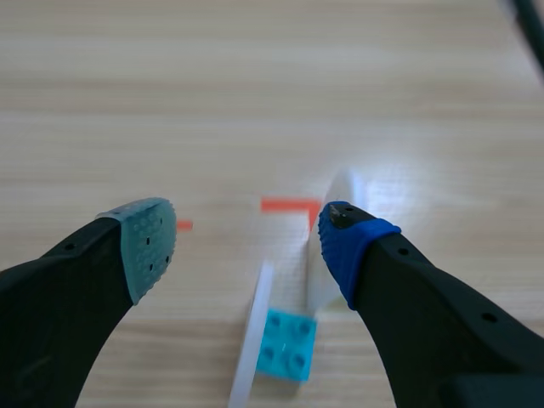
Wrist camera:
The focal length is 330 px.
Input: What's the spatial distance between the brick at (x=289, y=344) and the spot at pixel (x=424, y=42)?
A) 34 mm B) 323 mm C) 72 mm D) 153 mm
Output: B
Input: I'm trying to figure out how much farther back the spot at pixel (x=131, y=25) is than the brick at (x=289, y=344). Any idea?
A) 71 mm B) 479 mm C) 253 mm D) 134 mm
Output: D
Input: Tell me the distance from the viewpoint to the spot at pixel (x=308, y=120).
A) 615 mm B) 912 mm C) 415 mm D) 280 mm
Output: D
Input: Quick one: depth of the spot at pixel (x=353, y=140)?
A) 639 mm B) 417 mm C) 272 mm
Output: C
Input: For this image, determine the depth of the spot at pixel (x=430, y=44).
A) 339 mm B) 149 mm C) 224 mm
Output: A
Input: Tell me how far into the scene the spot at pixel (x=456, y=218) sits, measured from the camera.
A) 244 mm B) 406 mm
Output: A
